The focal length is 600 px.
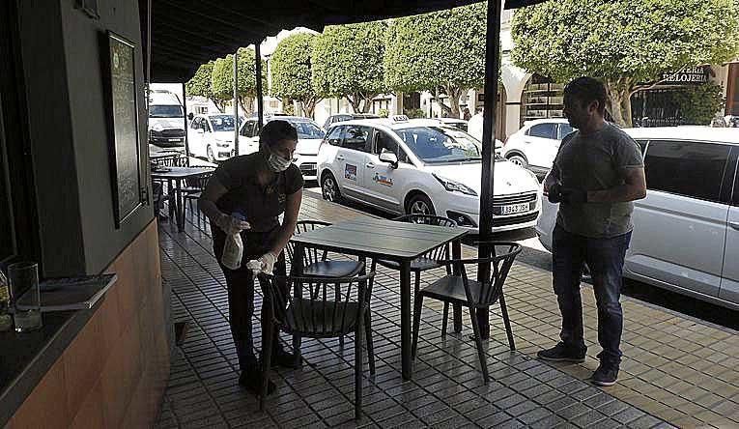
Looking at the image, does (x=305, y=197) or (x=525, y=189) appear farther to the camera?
(x=305, y=197)

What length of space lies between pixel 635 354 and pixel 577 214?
127 centimetres

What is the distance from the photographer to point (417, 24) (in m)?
20.2

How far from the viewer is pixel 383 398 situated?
3.60 meters

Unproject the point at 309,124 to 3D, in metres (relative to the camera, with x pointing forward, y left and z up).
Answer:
(15.05, 1.51, 2.27)

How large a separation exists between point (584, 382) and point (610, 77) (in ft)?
47.5

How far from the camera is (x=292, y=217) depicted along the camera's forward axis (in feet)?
12.1

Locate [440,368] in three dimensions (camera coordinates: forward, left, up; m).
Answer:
(3.99, -0.48, -1.03)

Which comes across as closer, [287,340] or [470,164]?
[287,340]

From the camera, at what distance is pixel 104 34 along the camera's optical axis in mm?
2572

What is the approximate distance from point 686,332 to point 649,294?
3.71 feet

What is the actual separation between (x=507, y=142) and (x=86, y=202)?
1380cm

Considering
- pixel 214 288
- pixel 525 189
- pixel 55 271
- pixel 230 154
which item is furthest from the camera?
pixel 230 154

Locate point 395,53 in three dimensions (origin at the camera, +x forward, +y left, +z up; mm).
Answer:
(21312, -929, 5726)

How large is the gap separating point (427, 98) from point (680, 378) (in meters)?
26.4

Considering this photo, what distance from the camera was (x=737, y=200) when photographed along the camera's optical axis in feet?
15.5

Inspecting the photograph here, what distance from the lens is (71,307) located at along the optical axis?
1899mm

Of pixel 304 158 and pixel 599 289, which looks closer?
pixel 599 289

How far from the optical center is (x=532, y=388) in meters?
3.72

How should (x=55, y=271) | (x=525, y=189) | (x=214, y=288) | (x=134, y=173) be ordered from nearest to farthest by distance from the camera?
1. (x=55, y=271)
2. (x=134, y=173)
3. (x=214, y=288)
4. (x=525, y=189)

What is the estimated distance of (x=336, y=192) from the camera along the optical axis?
10969 millimetres

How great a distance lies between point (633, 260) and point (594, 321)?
0.94 metres

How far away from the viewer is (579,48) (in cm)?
1606
